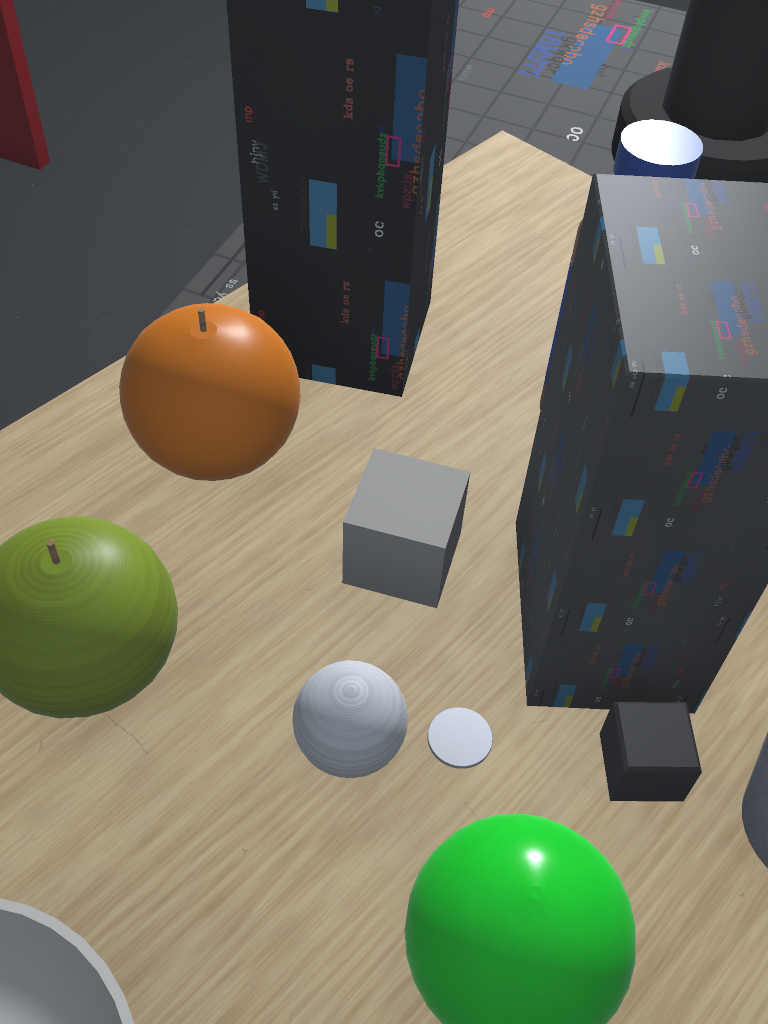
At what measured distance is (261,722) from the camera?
382 millimetres

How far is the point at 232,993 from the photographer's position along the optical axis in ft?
1.06

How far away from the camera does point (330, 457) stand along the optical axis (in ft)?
1.53

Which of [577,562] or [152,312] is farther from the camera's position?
[152,312]

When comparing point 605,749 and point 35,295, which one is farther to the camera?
point 35,295

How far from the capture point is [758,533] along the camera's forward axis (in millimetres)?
306

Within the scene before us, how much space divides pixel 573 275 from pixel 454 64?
1.358ft

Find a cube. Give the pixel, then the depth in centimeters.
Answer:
(649, 751), 35.3 centimeters

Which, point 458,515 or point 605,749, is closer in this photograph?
point 605,749

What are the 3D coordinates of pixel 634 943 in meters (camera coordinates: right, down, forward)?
(0.070, 0.121, 0.294)

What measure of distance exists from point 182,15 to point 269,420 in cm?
215.3

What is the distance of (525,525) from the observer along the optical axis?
416mm

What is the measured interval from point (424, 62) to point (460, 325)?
174mm

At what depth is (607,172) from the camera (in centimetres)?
61.8

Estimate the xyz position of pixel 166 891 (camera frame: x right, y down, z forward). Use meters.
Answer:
(-0.071, 0.124, 0.343)

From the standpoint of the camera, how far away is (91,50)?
2.15 metres

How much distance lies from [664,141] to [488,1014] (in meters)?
0.30

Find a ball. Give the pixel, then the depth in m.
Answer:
[520,926], 0.276 m

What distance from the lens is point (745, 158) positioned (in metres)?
0.57
